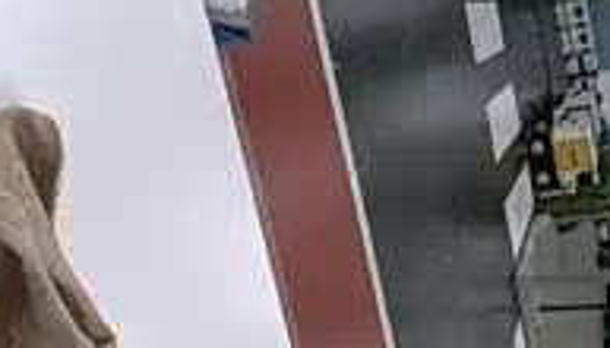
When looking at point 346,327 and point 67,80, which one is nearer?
point 67,80

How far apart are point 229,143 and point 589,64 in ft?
44.311

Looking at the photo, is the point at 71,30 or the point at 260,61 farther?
the point at 260,61

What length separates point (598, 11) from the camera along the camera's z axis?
12922mm

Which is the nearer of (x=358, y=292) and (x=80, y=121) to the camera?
(x=80, y=121)

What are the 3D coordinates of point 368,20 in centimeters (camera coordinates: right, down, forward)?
(32.1, -82.8, 384.2)

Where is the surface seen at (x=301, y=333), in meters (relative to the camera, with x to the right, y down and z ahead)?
(-0.020, 0.576, 2.486)

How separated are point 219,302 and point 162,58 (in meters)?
0.195

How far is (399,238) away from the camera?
12.265 ft

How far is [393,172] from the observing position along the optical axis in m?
3.805

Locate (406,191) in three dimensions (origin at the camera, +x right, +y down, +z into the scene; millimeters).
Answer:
(543, 100, 3985)

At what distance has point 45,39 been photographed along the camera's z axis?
402 millimetres

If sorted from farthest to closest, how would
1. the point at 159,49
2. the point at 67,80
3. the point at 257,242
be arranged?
the point at 257,242 → the point at 159,49 → the point at 67,80

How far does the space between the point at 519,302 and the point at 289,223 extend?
14.898 feet

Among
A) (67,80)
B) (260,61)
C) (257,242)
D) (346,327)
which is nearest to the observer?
(67,80)

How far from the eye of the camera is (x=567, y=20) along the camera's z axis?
42.800 feet

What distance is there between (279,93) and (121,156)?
2.207m

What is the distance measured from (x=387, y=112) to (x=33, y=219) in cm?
362.4

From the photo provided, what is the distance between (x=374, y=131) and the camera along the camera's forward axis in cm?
362.4

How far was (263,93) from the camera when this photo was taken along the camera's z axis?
8.230 ft

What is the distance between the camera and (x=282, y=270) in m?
2.427

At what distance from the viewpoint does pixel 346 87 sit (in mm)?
3372

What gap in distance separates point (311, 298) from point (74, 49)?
88.86 inches
